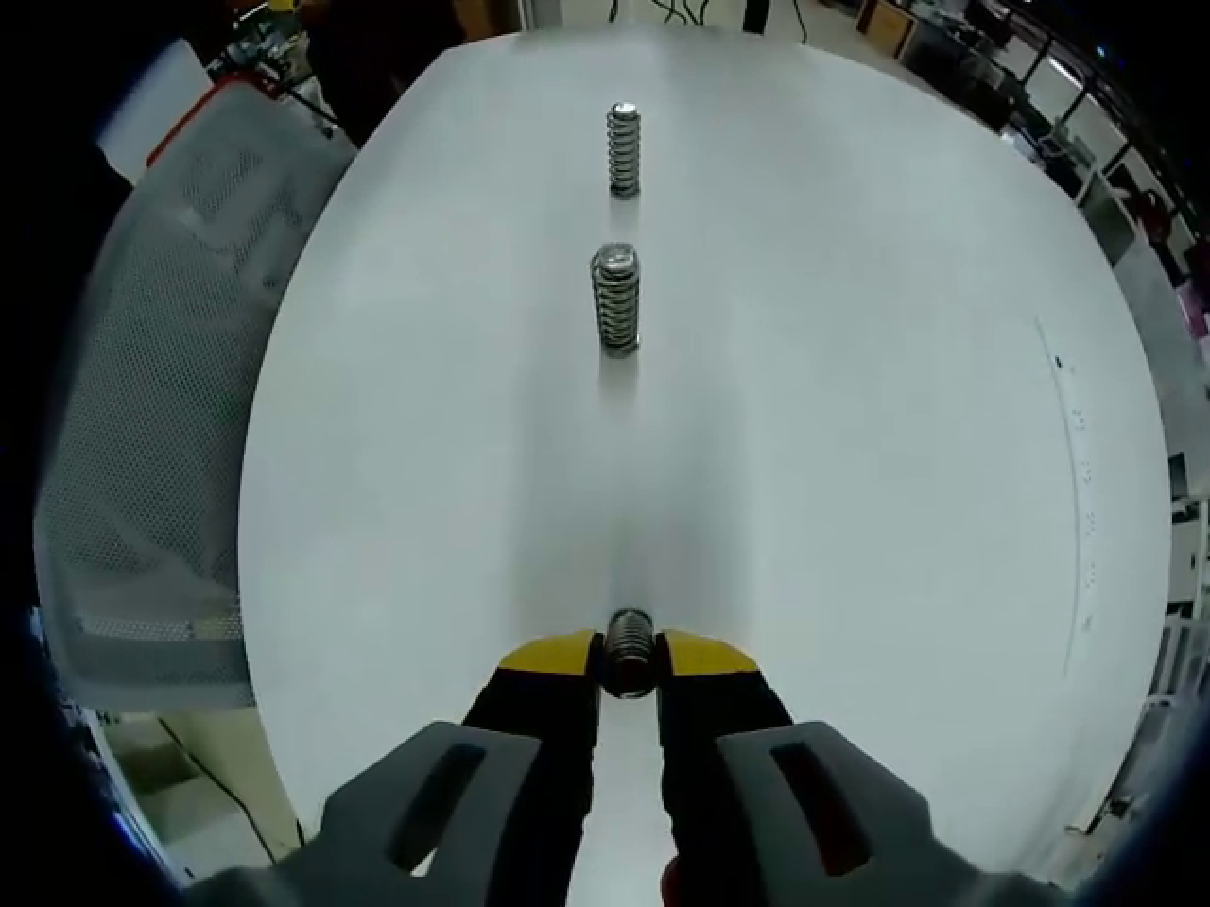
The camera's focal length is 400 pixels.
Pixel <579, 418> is 0.0 inches above the tabletop.
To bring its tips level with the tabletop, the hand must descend 0.7 inches.
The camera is 6.0 inches above the tabletop.
